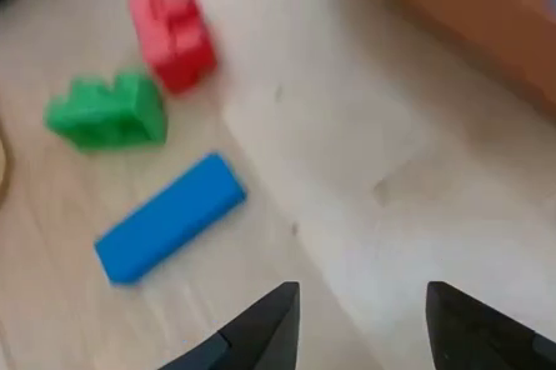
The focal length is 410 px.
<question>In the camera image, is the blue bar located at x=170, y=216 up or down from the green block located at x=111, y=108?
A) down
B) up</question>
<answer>A</answer>
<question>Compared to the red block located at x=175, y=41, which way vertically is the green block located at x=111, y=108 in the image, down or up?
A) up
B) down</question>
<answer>B</answer>
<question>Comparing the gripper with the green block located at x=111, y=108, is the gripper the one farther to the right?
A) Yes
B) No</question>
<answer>A</answer>
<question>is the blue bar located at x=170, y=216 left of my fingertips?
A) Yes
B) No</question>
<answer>A</answer>
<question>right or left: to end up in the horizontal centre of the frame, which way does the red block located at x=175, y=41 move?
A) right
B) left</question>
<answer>A</answer>
